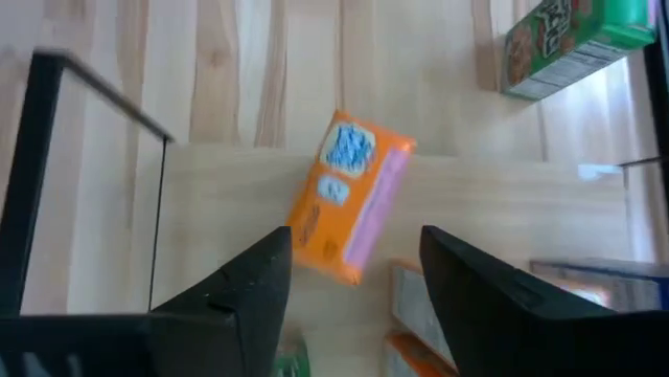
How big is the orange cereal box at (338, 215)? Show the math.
True size ≈ 6.8 cm
Endpoints: (317, 267), (375, 125)
Apparent size = √((375 - 317)² + (267 - 125)²) = 153 px
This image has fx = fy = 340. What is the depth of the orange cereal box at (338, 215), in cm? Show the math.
Depth = focal length × true size / apparent size = 340 × 6.8 / 153 = 15.1 cm
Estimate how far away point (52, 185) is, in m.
0.29
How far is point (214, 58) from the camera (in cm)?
32.1
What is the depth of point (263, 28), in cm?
33.1
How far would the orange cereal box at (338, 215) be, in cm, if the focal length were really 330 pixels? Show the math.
Depth = focal length × true size / apparent size = 330 × 6.8 / 153 = 14.7 cm
